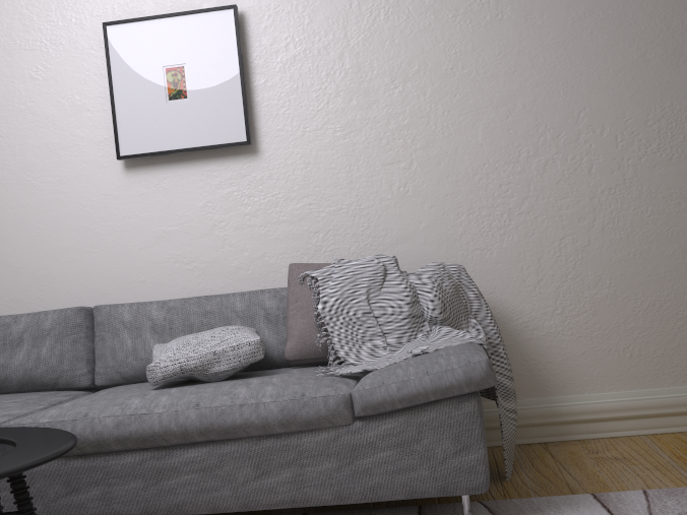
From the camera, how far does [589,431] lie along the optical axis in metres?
3.64

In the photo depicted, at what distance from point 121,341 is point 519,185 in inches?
67.5

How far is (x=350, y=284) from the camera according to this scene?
129 inches

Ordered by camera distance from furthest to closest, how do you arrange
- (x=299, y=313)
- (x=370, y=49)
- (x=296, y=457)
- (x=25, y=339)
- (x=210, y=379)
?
(x=370, y=49), (x=25, y=339), (x=299, y=313), (x=210, y=379), (x=296, y=457)

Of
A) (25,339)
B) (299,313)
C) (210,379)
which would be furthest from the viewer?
(25,339)

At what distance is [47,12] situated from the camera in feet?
12.8

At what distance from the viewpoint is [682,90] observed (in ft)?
11.9

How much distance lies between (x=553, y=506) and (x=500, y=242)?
129cm

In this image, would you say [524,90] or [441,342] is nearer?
[441,342]

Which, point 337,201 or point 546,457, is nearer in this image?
point 546,457

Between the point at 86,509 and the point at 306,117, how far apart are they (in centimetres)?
184

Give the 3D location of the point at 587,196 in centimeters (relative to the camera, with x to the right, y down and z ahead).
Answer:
(99, -24, 366)

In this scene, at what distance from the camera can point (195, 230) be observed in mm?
3834

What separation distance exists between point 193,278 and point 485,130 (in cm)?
137

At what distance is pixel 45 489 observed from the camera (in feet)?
8.86

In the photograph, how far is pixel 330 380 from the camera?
9.18ft

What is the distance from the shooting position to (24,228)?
3.92 meters

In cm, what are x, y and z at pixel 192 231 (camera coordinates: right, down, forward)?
(-64, -11, 384)

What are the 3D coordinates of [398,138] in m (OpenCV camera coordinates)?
(0.23, -0.49, 3.74)

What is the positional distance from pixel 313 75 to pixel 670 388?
1936 millimetres

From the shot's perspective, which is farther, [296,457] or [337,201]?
[337,201]

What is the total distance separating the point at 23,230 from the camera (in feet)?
12.9

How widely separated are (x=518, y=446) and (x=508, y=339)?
1.43 feet
